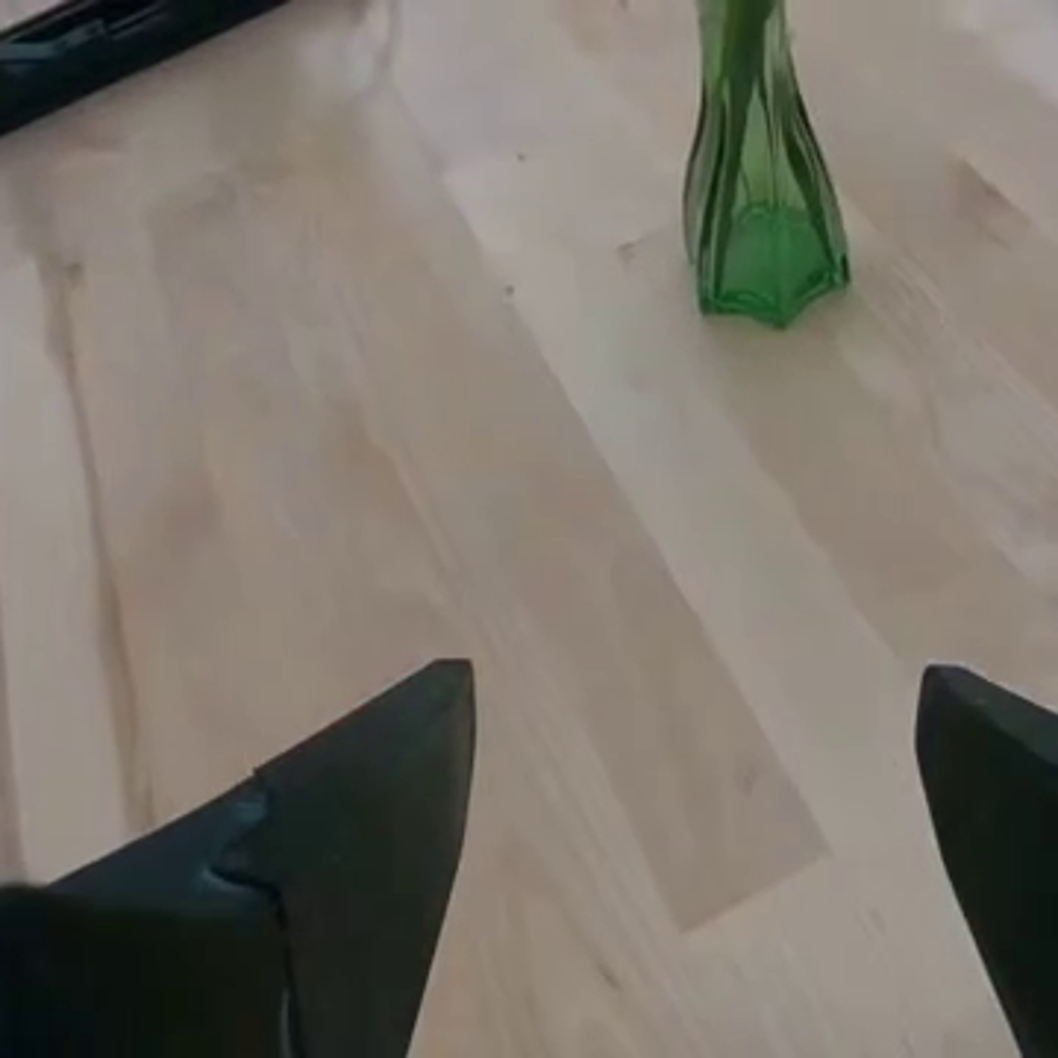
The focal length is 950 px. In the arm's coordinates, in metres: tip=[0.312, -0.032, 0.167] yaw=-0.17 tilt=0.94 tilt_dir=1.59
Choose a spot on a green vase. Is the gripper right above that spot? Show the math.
Green vase: pixel (765, 230)
Spot straight below the gripper: (822, 949)
Gap right in the image ≈ 0.009 m (measured in the arm's xy plane; from this camera angle, the point appears left of the landing spot)
Gap up in the image ≈ 0.239 m
Image right, in the arm's axes = (cos(yaw), sin(yaw)) = (cos(-0.17), sin(-0.17)) = (0.986, -0.169)
Image up, in the arm's axes = (-sin(yaw), cos(yaw)) = (0.169, 0.986)
Move = gap right × image right + gap up × image up = 0.009 × (0.986, -0.169) + 0.239 × (0.169, 0.986) = (0.049, 0.234) m
Target = tip + move = (0.312, -0.032) + (0.049, 0.234) = (0.361, 0.202) m
Length of the move = √(0.049² + 0.234²) = 0.239 m
Lined up (within 0.02 m)? 0.239 ≥ 0.02, so no
